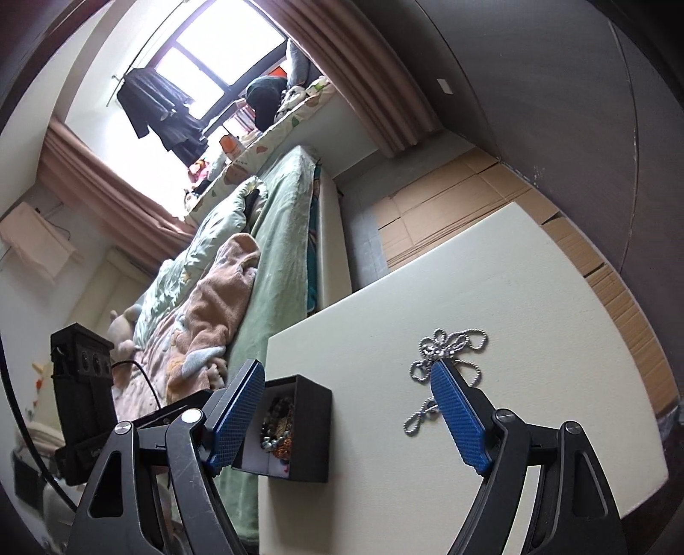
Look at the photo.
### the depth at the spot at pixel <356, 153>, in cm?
about 158.5 centimeters

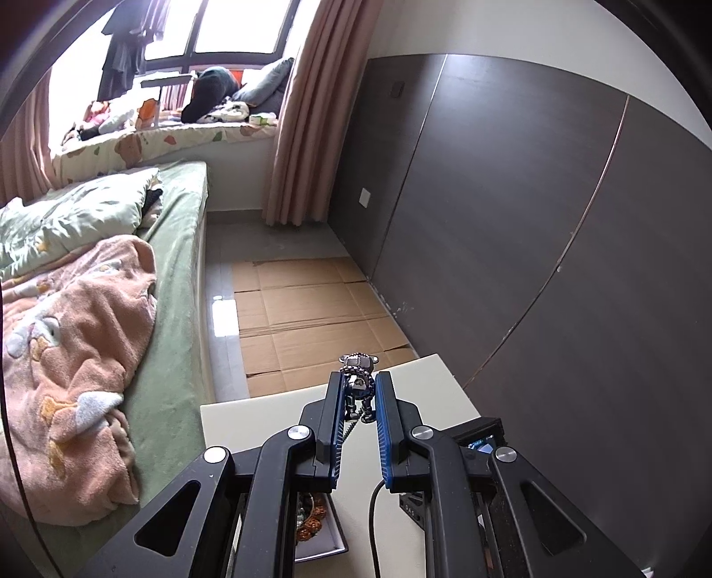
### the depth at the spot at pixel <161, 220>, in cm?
about 65.9 centimeters

